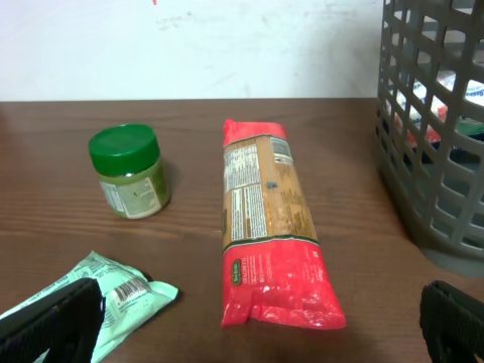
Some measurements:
What's the horizontal direction, as seen in this image, that the green-lidded jar should be moved to line up with the gripper?
Options: right | left
right

The pale green pouch stays still: does the gripper need to go right to line up with it?
Options: No | Yes
No

Which vertical direction in the frame gets the pale green pouch over to the green-lidded jar?
Options: up | down
up

